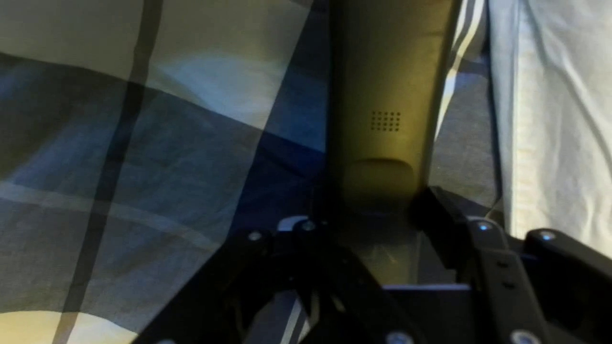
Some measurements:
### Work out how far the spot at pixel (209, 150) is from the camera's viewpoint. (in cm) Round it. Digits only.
20

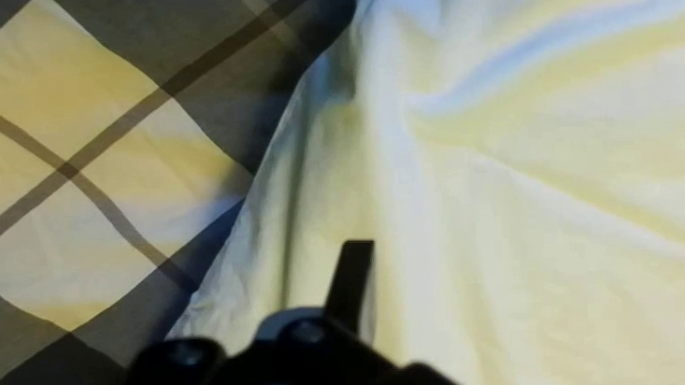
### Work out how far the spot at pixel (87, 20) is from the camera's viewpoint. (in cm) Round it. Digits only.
39

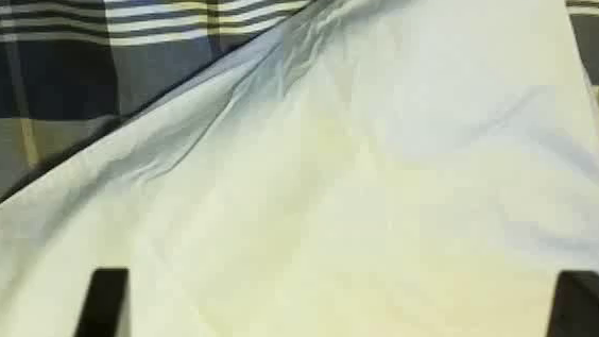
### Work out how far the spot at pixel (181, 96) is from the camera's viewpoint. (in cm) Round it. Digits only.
57

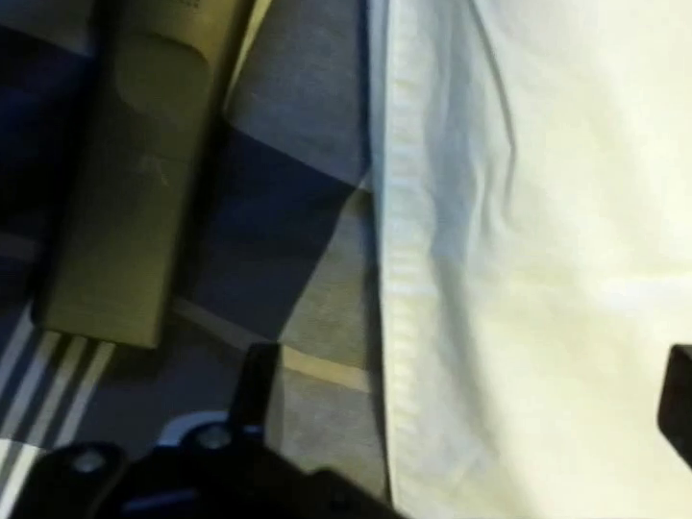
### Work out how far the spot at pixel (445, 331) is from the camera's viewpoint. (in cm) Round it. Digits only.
27

